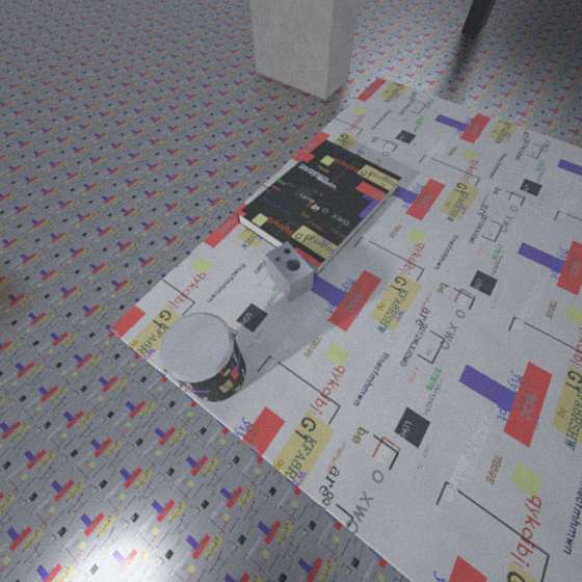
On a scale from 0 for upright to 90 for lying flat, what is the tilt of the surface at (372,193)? 90°.
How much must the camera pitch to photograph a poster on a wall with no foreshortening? 61°.
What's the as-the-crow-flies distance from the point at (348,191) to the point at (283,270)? 21 centimetres.
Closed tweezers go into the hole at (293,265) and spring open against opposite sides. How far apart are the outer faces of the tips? 2 centimetres.
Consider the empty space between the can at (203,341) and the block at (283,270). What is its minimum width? 10 centimetres.
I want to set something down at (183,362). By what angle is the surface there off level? 0°.
